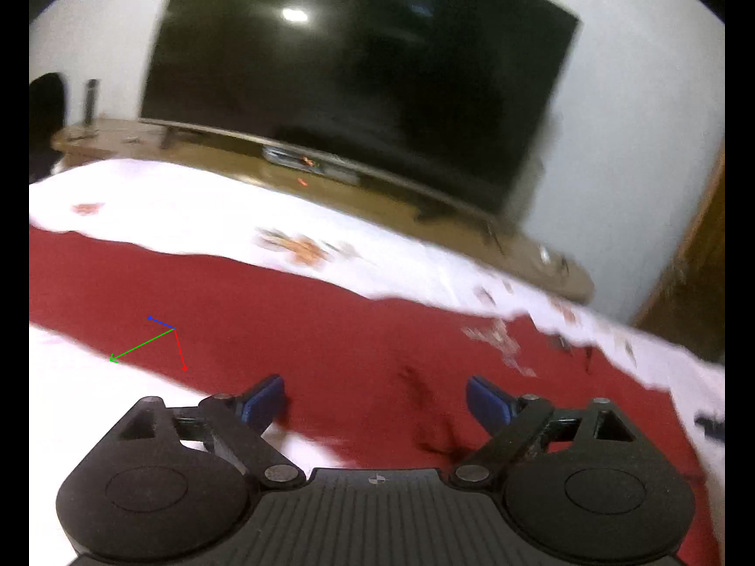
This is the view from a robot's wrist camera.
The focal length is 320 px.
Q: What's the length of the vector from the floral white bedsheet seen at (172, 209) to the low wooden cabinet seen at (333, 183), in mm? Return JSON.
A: {"estimate_mm": 570}
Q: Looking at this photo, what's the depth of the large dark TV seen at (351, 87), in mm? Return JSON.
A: {"estimate_mm": 669}
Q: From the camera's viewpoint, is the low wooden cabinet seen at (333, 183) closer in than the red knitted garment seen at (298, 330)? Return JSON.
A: {"estimate": false}
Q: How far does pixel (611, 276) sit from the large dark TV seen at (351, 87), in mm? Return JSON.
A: {"estimate_mm": 1227}
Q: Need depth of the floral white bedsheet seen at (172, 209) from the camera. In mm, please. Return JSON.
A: {"estimate_mm": 251}
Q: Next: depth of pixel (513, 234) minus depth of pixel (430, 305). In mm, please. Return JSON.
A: {"estimate_mm": 694}
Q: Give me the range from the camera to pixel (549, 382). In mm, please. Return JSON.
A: {"estimate_mm": 245}
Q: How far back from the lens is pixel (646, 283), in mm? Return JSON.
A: {"estimate_mm": 1132}
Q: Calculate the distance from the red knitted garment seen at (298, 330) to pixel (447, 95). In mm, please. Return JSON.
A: {"estimate_mm": 721}
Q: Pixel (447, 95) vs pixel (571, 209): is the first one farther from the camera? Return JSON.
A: {"estimate": false}
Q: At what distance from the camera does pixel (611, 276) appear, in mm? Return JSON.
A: {"estimate_mm": 1143}
